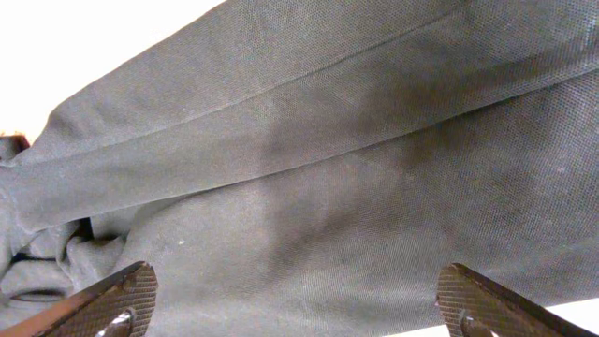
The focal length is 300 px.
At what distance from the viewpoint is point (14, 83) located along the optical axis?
0.215 metres

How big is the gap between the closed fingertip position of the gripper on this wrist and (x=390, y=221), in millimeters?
77

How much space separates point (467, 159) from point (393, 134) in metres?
0.033

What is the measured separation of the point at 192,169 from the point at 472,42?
0.159m

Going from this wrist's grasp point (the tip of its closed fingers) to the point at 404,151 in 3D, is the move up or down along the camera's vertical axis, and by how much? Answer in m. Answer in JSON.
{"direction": "up", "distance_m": 0.042}

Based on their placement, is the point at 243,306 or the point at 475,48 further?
the point at 243,306

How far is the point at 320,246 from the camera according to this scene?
0.173 metres

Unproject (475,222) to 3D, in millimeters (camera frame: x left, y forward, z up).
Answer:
(-83, 140, -26)

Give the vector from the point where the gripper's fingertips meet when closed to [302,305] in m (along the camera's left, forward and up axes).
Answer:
(-0.004, 0.089, -0.049)

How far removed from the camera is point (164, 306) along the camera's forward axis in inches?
8.55

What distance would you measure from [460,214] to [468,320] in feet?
0.230

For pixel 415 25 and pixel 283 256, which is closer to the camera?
pixel 415 25

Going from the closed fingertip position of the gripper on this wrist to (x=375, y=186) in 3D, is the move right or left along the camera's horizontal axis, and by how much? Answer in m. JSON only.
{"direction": "right", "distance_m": 0.039}

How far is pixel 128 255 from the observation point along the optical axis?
0.224 metres

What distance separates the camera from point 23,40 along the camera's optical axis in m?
0.198

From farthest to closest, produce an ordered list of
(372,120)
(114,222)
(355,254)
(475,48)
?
(114,222) > (355,254) > (372,120) > (475,48)

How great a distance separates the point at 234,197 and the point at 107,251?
12.7 cm

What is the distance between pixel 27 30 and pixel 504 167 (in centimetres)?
28.3

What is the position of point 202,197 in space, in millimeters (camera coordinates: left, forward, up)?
(60, 195, -20)

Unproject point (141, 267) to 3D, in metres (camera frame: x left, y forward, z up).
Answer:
(0.045, 0.088, -0.029)

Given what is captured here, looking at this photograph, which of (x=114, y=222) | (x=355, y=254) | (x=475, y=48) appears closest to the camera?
(x=475, y=48)

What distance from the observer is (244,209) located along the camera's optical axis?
0.603 feet

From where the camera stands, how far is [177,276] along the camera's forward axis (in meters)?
0.210

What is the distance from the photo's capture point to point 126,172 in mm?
208

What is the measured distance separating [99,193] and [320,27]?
0.652 feet

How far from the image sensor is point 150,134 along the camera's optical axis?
190mm

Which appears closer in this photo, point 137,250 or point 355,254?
point 355,254
